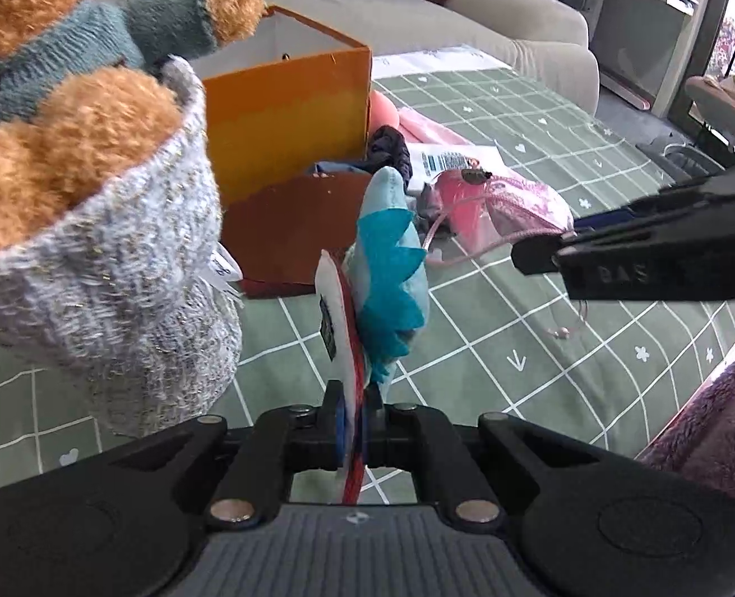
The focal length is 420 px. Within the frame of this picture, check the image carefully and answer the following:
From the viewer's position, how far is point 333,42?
31.9cm

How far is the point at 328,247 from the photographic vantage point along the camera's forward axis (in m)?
0.267

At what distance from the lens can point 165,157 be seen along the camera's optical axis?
10.3cm

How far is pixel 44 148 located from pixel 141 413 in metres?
0.142

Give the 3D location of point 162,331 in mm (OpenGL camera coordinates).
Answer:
(-91, -15, -170)

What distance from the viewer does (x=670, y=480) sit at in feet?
0.186

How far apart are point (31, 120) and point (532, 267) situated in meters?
0.212

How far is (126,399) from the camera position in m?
0.169

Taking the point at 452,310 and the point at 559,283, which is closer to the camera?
the point at 452,310

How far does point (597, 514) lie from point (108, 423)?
0.221 m

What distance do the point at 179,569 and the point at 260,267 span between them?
235 millimetres

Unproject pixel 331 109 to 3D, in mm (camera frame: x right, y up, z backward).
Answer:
(-27, 148, -302)

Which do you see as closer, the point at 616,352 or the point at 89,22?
the point at 89,22

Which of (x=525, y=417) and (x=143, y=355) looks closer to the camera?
(x=143, y=355)

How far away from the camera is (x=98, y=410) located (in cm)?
17.4

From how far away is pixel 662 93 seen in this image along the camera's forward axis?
4.954ft

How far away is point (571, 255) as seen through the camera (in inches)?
5.46

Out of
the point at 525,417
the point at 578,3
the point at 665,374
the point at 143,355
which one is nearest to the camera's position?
the point at 143,355

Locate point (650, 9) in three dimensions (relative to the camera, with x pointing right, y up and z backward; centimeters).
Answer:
(139.4, 138.8, -130.2)

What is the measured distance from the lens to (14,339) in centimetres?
9.3

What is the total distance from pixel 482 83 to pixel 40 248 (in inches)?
23.24

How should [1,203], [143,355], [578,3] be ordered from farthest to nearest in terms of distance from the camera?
[578,3] > [143,355] > [1,203]

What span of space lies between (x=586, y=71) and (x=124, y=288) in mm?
1119
